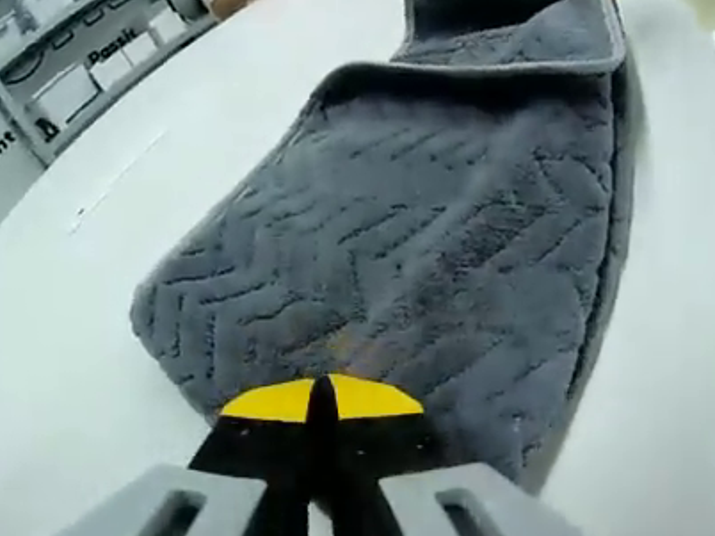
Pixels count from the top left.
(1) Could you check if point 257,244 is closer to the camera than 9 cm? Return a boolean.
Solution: false
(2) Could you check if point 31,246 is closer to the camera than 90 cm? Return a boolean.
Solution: true
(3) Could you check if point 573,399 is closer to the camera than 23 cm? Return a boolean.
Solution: true
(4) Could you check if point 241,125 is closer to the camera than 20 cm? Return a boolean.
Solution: false
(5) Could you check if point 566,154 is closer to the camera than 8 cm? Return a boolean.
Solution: false
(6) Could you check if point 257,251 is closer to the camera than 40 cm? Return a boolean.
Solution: true
